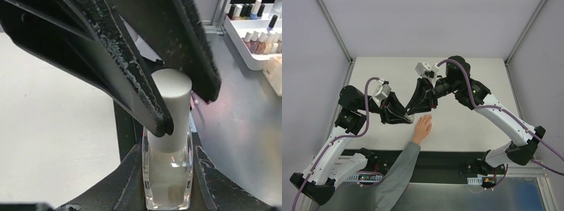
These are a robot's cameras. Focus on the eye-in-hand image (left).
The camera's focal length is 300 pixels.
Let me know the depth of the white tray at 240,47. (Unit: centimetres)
I'd estimate 80.7 centimetres.

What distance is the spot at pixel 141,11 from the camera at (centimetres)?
The depth is 11.1 centimetres.

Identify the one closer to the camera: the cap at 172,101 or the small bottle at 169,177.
Looks like the cap.

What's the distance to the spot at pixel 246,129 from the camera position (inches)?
25.2 inches or so.

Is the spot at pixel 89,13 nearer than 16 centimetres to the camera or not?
yes

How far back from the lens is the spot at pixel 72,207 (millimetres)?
Looks like 76 millimetres.

